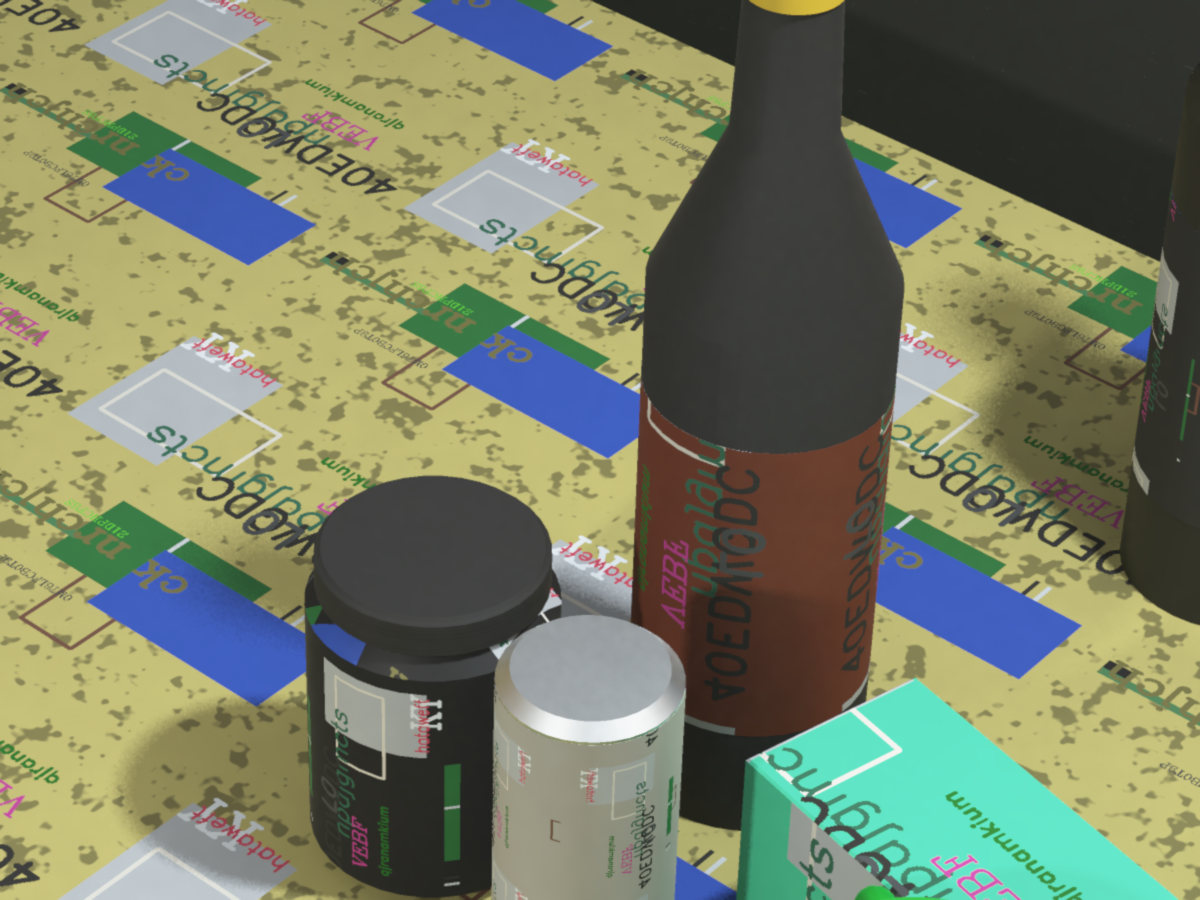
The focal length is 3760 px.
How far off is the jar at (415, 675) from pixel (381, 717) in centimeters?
2.0 centimeters
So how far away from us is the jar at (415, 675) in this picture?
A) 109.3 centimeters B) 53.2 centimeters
A
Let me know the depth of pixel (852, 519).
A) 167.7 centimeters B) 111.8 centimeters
B
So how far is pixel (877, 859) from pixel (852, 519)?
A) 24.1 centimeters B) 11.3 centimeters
B
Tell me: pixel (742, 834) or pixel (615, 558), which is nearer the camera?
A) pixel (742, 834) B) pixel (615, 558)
A
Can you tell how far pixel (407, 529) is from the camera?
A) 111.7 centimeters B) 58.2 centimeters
A
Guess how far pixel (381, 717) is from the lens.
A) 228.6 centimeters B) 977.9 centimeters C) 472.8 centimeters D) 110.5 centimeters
D
